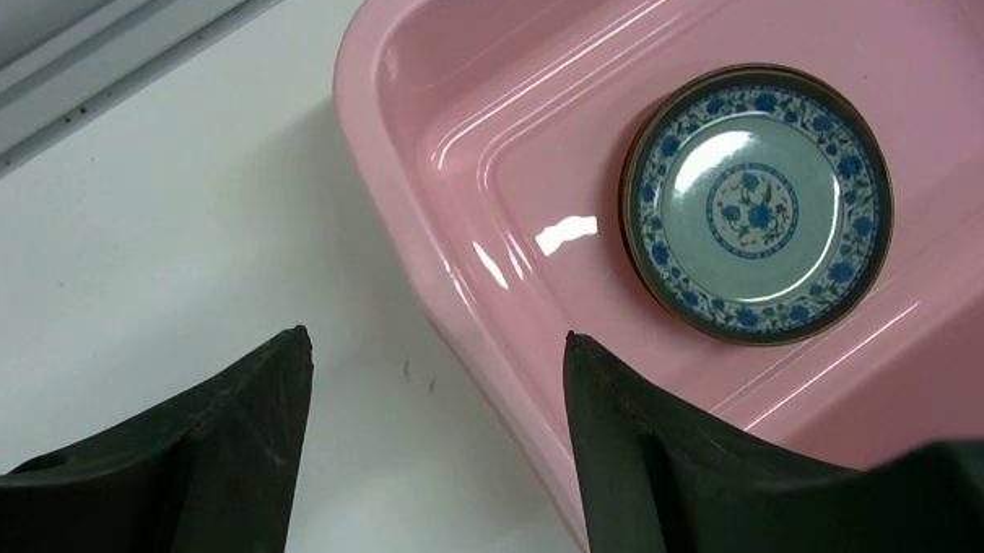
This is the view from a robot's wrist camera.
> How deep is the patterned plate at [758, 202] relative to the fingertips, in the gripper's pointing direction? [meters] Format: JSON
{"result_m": 0.174}
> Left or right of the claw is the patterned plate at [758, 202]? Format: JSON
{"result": "right"}
